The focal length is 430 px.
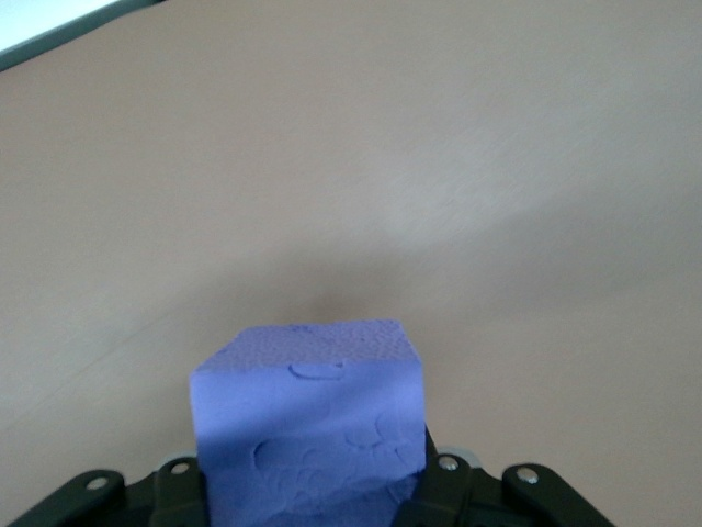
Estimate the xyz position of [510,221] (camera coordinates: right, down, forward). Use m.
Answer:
(0.113, -0.032, 0.304)

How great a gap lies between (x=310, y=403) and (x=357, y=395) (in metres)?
0.011

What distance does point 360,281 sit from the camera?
312 millimetres

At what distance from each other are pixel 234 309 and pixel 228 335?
2.1cm

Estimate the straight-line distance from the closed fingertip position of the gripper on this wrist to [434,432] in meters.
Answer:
0.178

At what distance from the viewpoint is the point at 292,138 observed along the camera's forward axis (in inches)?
12.22

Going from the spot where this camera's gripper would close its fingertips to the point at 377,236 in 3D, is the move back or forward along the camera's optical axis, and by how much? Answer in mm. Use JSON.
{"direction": "forward", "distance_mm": 146}

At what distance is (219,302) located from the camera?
0.319 m

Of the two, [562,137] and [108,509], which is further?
[562,137]

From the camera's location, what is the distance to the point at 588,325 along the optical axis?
0.305 m

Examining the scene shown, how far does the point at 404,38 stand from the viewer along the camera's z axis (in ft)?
0.995

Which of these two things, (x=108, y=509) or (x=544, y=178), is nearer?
(x=108, y=509)

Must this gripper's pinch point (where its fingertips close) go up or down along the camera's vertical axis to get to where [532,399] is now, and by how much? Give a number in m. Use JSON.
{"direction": "down", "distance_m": 0.038}

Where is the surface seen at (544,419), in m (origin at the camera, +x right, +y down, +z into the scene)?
(0.140, 0.113, 0.309)

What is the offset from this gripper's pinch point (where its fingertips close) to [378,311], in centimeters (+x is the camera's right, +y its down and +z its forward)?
(2.9, -2.6, 14.8)

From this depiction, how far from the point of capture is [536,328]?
1.006ft

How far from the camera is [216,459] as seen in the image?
4.14 inches

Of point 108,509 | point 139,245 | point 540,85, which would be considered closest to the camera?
point 108,509

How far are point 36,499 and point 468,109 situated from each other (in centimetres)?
44.7

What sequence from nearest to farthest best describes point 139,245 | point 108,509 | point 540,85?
point 108,509, point 540,85, point 139,245

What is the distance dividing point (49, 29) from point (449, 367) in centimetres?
39.0

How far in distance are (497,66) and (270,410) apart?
292mm

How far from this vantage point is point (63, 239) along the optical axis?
0.323m

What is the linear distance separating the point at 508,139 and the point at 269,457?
27.5 cm

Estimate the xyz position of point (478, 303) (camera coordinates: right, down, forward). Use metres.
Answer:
(0.091, 0.028, 0.308)

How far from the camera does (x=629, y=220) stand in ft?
0.984

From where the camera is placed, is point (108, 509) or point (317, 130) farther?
point (317, 130)
